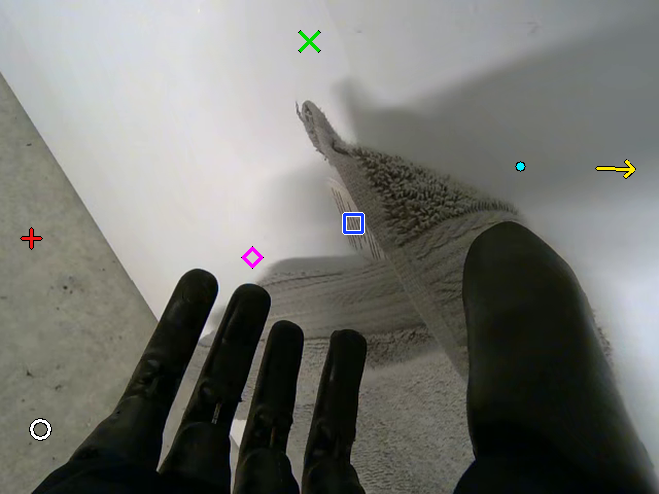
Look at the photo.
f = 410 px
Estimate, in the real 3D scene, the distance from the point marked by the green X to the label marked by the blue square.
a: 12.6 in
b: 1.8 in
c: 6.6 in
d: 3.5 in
d: 3.5 in
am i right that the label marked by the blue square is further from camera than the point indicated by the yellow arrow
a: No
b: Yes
b: Yes
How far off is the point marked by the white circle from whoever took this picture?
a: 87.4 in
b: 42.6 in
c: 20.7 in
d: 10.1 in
c: 20.7 in
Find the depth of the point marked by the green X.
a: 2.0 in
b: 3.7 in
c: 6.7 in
c: 6.7 in
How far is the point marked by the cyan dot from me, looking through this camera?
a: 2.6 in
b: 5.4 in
b: 5.4 in
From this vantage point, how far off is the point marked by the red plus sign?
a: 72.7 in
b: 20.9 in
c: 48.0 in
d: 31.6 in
b: 20.9 in
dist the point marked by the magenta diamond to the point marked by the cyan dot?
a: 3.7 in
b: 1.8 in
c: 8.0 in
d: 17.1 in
c: 8.0 in
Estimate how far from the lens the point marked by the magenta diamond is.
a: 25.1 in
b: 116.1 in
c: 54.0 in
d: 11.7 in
d: 11.7 in
